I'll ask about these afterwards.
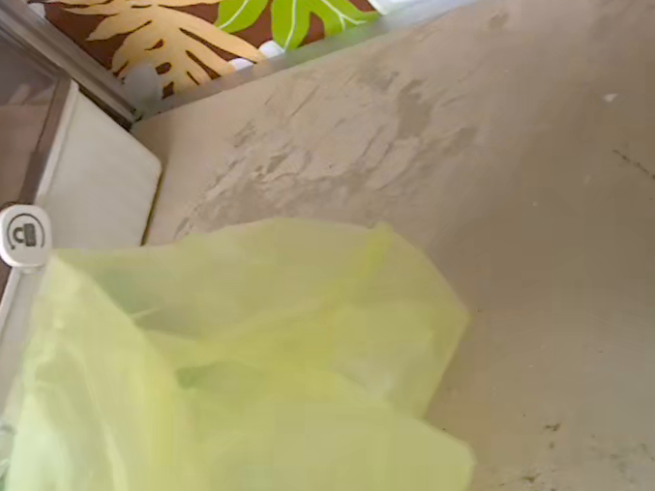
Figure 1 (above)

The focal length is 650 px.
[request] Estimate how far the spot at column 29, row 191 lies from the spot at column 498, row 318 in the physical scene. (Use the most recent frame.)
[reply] 39.1 cm
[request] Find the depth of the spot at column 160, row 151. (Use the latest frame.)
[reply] 72.2 cm
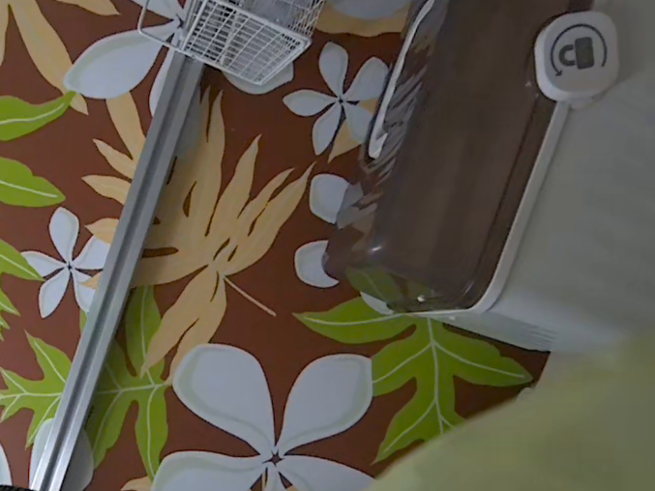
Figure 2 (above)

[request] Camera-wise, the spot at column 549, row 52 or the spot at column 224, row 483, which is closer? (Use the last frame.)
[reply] the spot at column 549, row 52
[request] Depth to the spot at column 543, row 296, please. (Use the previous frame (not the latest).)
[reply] 39.8 cm
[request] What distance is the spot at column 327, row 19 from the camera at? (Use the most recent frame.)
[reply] 69.9 cm
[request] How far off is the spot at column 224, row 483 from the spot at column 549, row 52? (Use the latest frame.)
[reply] 44.8 cm
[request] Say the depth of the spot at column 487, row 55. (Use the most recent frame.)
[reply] 52.2 cm
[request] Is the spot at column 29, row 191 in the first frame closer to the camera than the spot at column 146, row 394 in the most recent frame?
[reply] yep
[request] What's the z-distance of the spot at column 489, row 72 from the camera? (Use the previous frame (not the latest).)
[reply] 49.7 cm
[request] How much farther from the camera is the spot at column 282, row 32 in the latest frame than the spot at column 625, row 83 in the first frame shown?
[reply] 7.1 cm
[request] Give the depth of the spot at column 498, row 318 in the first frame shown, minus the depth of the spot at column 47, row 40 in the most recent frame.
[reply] -22.8 cm
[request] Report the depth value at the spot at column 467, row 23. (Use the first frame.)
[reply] 52.9 cm
